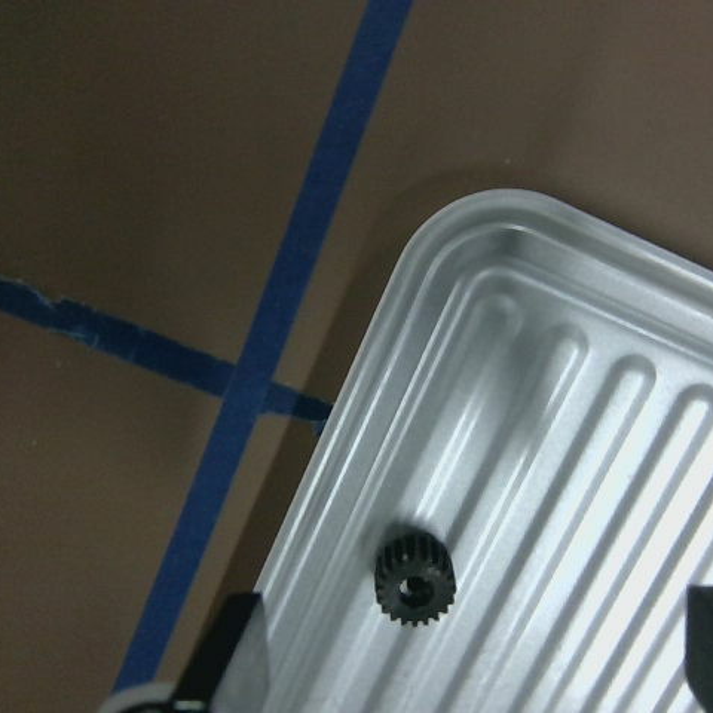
If the gripper were to line up with the ribbed metal tray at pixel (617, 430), would it shift left or right?
A) left B) right
Answer: B
How much does the wrist need to advance for the fingertips to be even with the ribbed metal tray? Report lengths in inches. A rough figure will do.
Answer: 1 inch.
Gripper vs the ribbed metal tray in the camera picture: move up or move down to point straight at it?
A) up B) down
Answer: A
